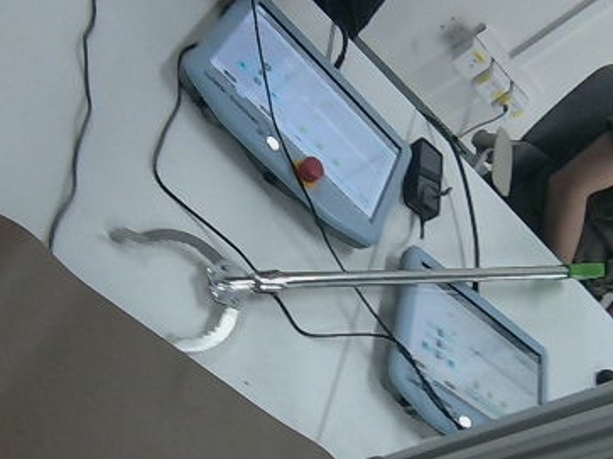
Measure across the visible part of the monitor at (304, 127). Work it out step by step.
Actual size: about 28.6 cm
Edge pixels: (212, 32), (387, 213)
Size in the image = sqrt((387 - 212)^2 + (213 - 32)^2) = 252 px
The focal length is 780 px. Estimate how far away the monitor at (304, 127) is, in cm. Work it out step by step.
Distance from the camera = focal length * actual size / size in the image = 780 * 28.6 / 252 = 88.5 cm
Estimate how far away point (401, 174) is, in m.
1.01
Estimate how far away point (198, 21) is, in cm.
89.1
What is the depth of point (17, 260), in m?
0.50
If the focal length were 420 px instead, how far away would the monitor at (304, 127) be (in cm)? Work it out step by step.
Distance from the camera = focal length * actual size / size in the image = 420 * 28.6 / 252 = 47.7 cm
